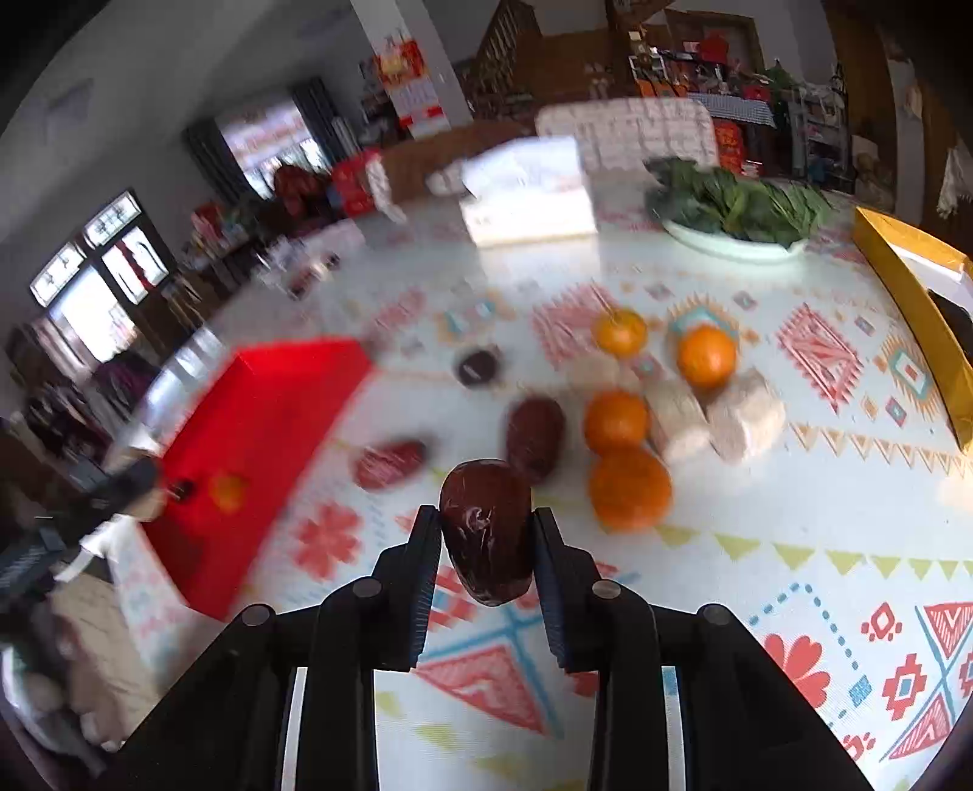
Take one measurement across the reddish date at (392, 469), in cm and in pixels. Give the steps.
Actual span ≈ 2.5 cm
Opposite edges: (384, 442), (397, 485)
Apparent span = sqrt((397 - 384)^2 + (485 - 442)^2) = 45 px
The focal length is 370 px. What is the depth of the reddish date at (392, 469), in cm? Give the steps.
Distance = focal length * actual span / apparent span = 370 * 2.5 / 45 = 20.6 cm
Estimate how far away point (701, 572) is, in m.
0.129
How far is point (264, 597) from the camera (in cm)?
18.7
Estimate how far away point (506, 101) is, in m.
2.581
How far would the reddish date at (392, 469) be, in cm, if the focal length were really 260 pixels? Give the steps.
Distance = focal length * actual span / apparent span = 260 * 2.5 / 45 = 14.4 cm
